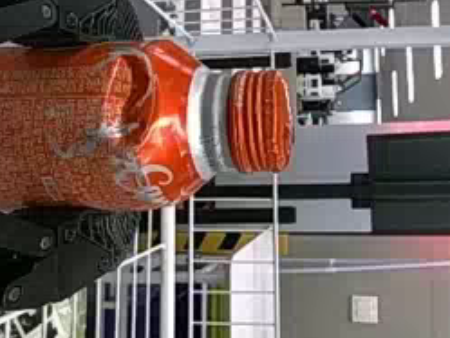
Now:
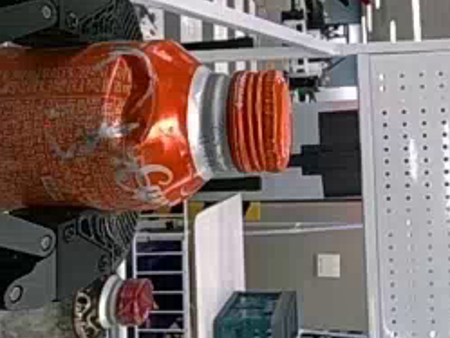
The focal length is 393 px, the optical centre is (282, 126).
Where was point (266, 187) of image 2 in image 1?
[300, 219]
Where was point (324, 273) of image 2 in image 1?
[359, 318]
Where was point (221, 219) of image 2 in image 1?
[256, 259]
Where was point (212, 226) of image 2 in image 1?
[248, 269]
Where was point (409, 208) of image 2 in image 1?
out of view
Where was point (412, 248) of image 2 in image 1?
out of view
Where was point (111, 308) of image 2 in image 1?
out of view
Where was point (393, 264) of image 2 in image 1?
out of view
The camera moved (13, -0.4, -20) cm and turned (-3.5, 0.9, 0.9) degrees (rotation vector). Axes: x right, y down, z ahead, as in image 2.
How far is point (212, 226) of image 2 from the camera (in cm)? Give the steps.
Match in image 1: (248, 269)
Lens distortion: small
Without the rotation = (248, 269) rotated by (3.5, -0.9, -0.9) degrees = (245, 243)
Parallax in x = 245 − 212 = 33 px
Pixels from centre = 245 − 282 = -37 px
Depth = (focal length × move right − pixels from centre × move ahead) / parallax = (393 × 13 − (-37) × (-20)) / 33 = (5109 − 740) / 33 = 4369 / 33 = 132.4 cm
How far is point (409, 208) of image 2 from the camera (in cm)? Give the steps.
Match in image 1: out of view, so can't triangulate
Depth by eye ≈ 51.4 cm
